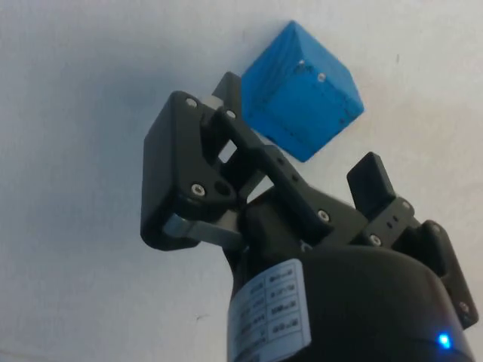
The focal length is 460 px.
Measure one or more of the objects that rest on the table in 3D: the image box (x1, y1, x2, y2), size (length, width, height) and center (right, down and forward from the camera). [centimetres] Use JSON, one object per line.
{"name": "blue cube", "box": [242, 21, 364, 161], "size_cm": [4.9, 4.9, 5.3], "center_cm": [3.3, -5.5, 27.2]}

